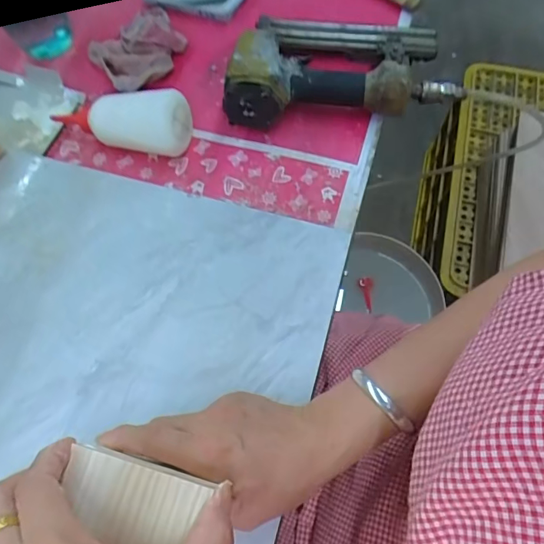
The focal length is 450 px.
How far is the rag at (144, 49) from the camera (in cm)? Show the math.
Opposite edges: (93, 63), (169, 18)
Real size ~ 10.7 cm
Size in the image = sqrt((169 - 93)**2 + (63 - 18)**2) = 88 px
Distance = focal length * real size / size in the image = 450 * 10.7 / 88 = 54.7 cm
